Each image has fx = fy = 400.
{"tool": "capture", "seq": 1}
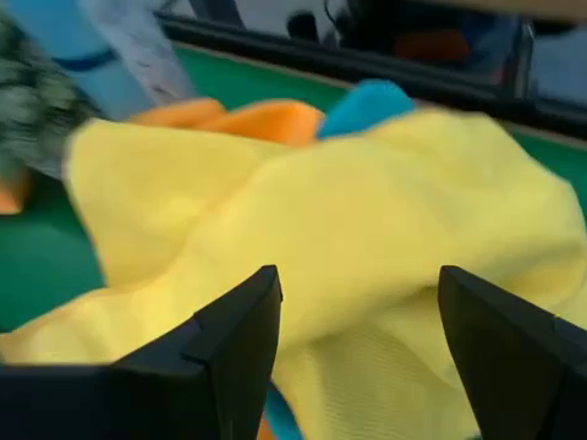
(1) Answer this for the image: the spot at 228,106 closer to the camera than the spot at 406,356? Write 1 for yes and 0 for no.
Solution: 0
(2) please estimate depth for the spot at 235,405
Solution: 2.7 inches
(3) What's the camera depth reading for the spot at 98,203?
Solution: 9.0 inches
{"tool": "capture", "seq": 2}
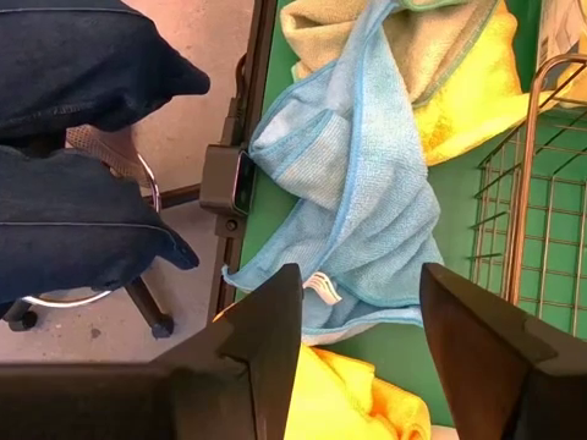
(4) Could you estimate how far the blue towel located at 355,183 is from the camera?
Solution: 9.4 inches
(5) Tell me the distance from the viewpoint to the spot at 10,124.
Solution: 19.0 inches
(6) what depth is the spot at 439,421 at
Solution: 11.8 inches
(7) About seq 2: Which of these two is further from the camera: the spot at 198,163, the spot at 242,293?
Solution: the spot at 198,163
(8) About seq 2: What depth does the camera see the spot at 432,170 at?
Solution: 12.8 inches
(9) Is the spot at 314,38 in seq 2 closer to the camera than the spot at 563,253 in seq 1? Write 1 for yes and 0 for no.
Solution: 0
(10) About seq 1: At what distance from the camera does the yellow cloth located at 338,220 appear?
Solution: 6.5 inches
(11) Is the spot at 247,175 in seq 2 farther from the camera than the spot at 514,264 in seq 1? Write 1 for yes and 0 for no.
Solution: 1
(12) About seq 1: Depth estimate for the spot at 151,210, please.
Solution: 8.6 inches
